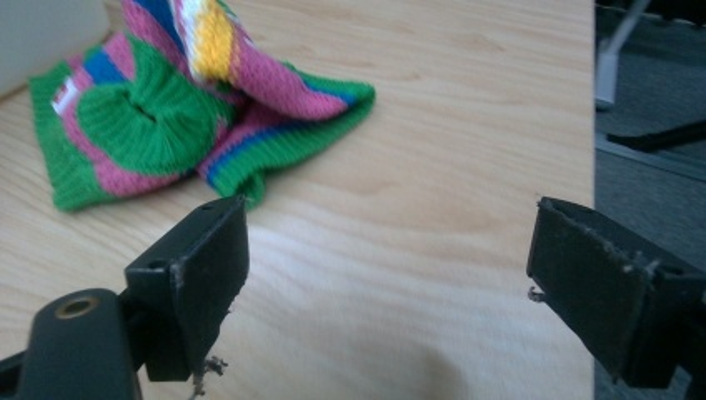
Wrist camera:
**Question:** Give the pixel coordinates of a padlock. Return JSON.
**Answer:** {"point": null}

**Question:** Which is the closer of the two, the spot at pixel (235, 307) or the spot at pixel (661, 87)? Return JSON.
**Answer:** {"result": "spot at pixel (235, 307)"}

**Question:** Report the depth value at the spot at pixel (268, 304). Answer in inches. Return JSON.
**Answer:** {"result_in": 5.4}

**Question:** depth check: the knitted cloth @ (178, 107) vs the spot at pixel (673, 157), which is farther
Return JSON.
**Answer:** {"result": "spot at pixel (673, 157)"}

